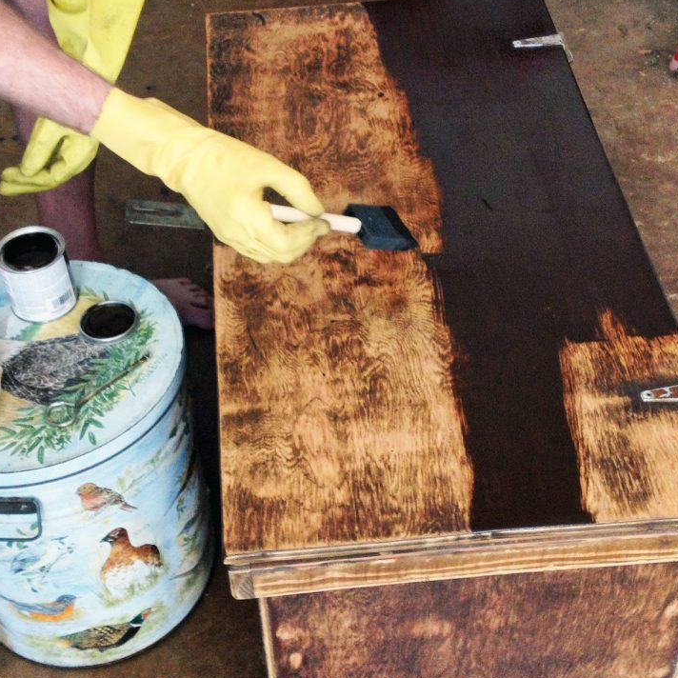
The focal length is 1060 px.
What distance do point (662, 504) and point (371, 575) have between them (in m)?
0.33

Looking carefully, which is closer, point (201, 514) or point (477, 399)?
point (477, 399)

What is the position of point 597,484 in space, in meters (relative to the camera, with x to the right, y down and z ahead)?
(0.29, 0.16, 1.18)

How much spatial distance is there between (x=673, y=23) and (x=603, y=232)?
5.25ft

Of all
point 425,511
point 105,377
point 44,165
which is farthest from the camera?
point 44,165

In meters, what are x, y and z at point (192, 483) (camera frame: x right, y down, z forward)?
(-0.21, 0.21, 1.53)

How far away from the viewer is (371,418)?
1.26 meters

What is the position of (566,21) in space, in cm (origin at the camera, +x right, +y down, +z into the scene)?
(61, -86, 285)

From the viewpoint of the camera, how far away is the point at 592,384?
4.21ft

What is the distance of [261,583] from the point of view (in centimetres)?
115

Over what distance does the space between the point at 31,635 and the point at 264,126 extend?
0.85 meters

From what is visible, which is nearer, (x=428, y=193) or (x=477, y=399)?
(x=477, y=399)

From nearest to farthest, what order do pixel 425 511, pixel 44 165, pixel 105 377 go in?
1. pixel 425 511
2. pixel 105 377
3. pixel 44 165

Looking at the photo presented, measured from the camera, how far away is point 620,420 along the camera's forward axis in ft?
4.08

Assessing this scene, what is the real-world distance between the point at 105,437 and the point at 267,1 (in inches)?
79.5

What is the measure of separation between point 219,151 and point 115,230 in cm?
102

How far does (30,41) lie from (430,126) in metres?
0.66

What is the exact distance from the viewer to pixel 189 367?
6.59 feet

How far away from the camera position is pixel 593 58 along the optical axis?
2.72m

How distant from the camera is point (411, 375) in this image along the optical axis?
1.30 m

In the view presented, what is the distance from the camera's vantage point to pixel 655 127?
251cm

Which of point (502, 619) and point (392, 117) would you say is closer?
point (502, 619)

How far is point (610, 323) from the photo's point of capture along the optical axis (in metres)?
1.36
